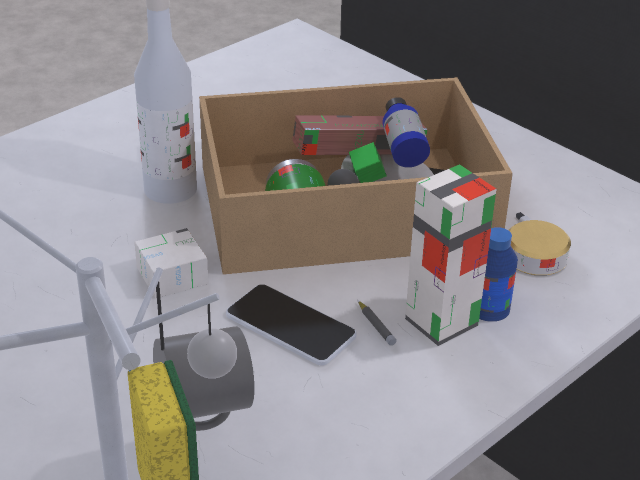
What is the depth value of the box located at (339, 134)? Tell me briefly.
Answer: Depth: 1.59 m.
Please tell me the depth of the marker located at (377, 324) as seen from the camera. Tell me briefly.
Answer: 1.40 m, roughly.
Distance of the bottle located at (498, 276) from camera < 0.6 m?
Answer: No
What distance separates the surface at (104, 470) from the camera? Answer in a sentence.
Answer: I'd say 1.05 m.
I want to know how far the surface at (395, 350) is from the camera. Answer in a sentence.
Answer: It's about 1.38 m away.
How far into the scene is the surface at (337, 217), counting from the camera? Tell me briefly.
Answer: About 1.47 m.
